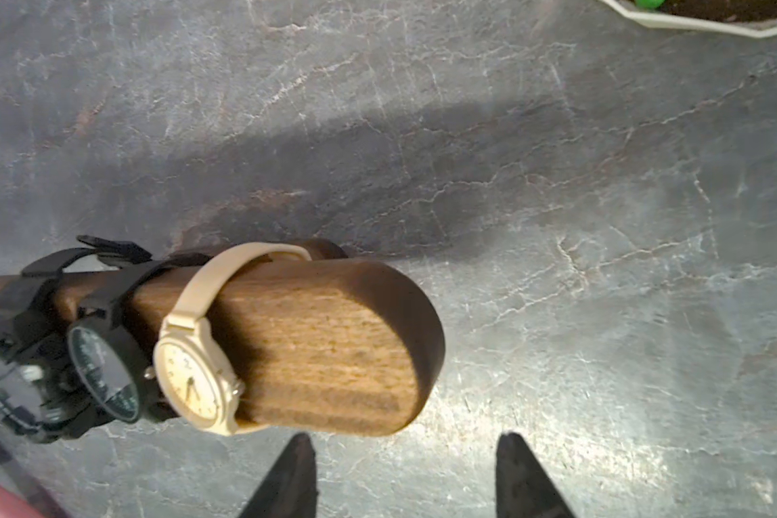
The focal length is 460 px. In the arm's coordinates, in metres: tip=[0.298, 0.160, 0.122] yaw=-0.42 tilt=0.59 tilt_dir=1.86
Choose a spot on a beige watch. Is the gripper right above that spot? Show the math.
Beige watch: pixel (202, 386)
Where the gripper would land: (508, 324)
Gap right in the image ~ -0.075 m
Gap up in the image ~ -0.003 m
Image right, in the arm's axes = (cos(yaw), sin(yaw)) = (cos(-0.42), sin(-0.42)) = (0.913, -0.408)
Image up, in the arm's axes = (-sin(yaw), cos(yaw)) = (0.408, 0.913)
Move = gap right * image right + gap up * image up = -0.075 * (0.913, -0.408) + (-0.003) * (0.408, 0.913) = (-0.070, 0.028) m
Target = tip + move = (0.298, 0.160) + (-0.070, 0.028) = (0.228, 0.188) m
Length of the move = sqrt((-0.070)**2 + 0.028**2) = 0.075 m
Lined up (within 0.02 m)? 0.075 >= 0.02, so no
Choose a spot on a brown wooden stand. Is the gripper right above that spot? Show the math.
Brown wooden stand: pixel (327, 332)
Where the gripper would land: (508, 324)
Gap right in the image ~ -0.035 m
Gap up in the image ~ 0.016 m
Image right, in the arm's axes = (cos(yaw), sin(yaw)) = (cos(-0.42), sin(-0.42)) = (0.913, -0.408)
Image up, in the arm's axes = (-sin(yaw), cos(yaw)) = (0.408, 0.913)
Move = gap right * image right + gap up * image up = -0.035 * (0.913, -0.408) + 0.016 * (0.408, 0.913) = (-0.025, 0.029) m
Target = tip + move = (0.298, 0.160) + (-0.025, 0.029) = (0.273, 0.189) m
Length of the move = sqrt((-0.025)**2 + 0.029**2) = 0.038 m
Lined up (within 0.02 m)? 0.038 >= 0.02, so no
